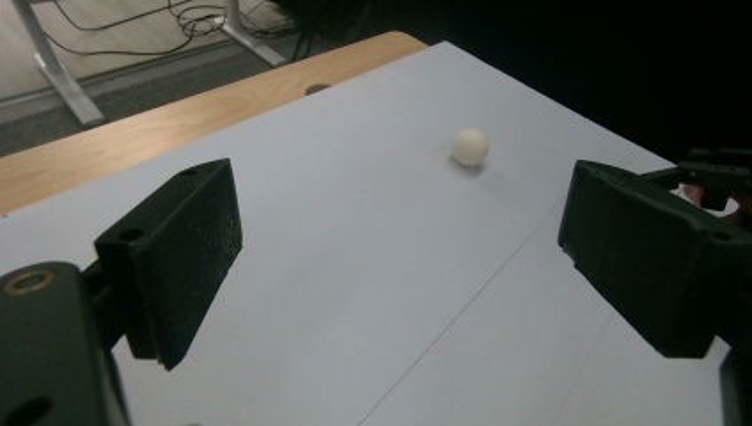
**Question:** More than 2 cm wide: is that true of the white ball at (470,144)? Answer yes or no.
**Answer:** Yes.

